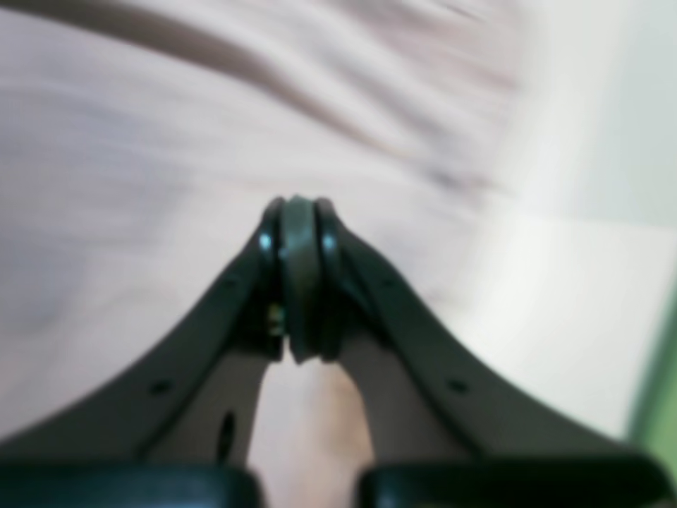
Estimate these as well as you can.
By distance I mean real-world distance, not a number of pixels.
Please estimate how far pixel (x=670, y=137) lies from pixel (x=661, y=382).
20.0 centimetres

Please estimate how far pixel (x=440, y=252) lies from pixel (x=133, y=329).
17.6 centimetres

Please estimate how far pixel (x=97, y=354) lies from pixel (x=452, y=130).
24.1 centimetres

